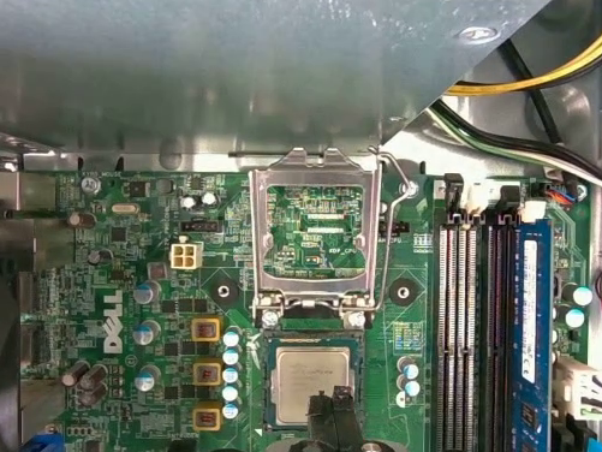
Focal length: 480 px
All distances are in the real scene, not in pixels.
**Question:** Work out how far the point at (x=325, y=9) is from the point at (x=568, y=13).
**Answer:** 201mm

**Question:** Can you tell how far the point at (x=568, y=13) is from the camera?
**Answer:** 212mm

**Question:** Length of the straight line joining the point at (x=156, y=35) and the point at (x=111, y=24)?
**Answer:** 7mm

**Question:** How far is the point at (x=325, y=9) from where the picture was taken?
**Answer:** 64mm

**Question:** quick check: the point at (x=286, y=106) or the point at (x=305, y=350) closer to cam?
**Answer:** The point at (x=286, y=106)

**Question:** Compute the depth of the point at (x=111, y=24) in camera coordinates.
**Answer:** 70mm

